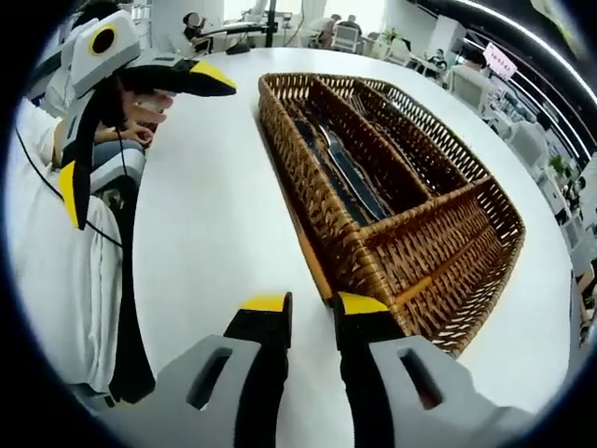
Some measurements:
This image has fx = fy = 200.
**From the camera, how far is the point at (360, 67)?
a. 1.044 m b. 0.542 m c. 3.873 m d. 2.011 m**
b.

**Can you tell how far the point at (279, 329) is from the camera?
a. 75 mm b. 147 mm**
a.

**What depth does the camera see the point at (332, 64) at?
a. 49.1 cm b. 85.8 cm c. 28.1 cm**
a.

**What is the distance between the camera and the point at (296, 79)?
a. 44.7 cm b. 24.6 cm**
b.

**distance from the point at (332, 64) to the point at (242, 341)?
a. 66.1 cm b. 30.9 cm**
a.

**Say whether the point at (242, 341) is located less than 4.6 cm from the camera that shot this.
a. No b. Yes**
a.

